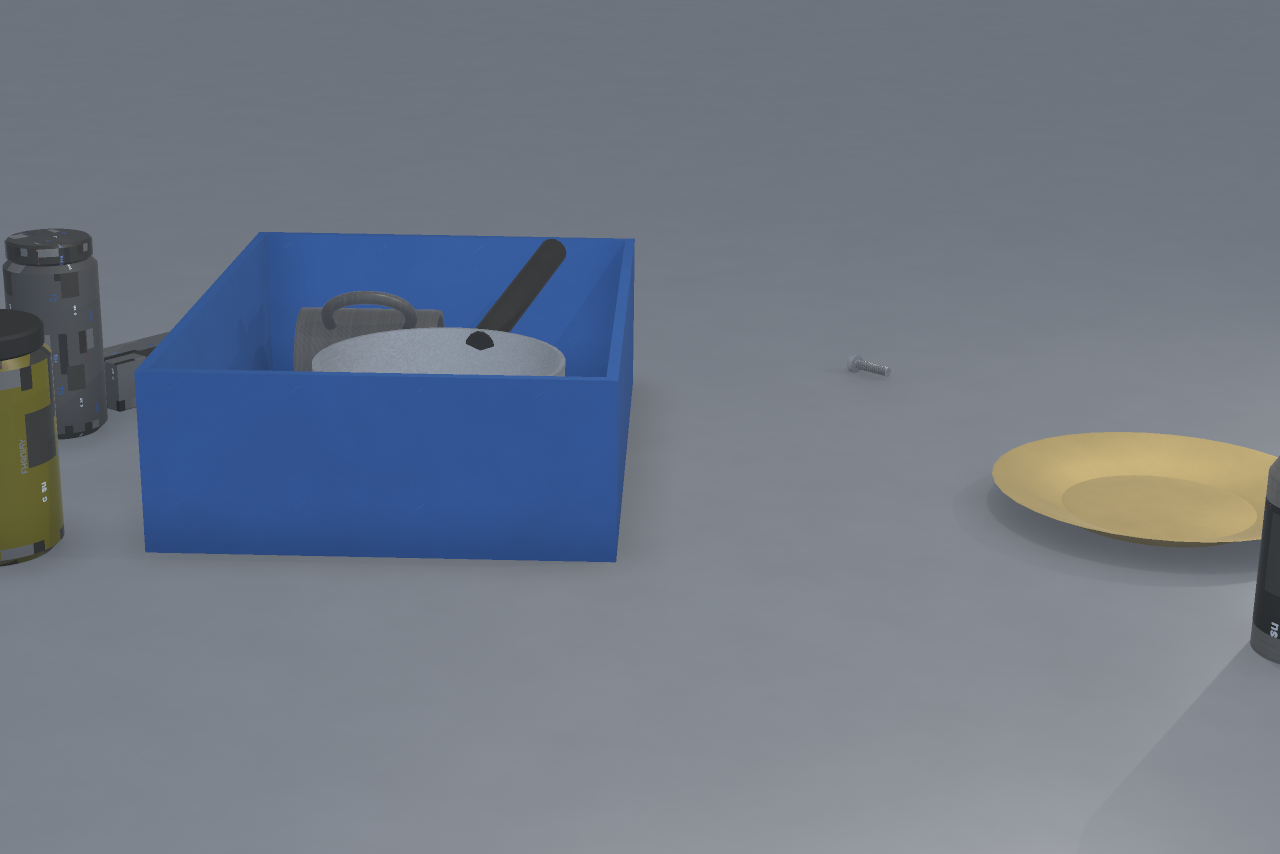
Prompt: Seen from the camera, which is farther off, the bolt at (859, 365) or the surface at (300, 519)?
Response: The bolt at (859, 365)

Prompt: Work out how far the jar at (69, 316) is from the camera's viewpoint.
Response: 1.54 metres

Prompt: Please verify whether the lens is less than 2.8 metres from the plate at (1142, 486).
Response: Yes

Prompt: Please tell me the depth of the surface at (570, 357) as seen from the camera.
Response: 1.71 metres

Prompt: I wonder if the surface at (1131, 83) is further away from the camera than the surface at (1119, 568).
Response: Yes

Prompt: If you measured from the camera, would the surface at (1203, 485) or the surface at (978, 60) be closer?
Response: The surface at (1203, 485)

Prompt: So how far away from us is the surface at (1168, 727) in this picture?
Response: 1.13 metres

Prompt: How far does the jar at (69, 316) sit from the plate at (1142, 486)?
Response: 0.78 metres

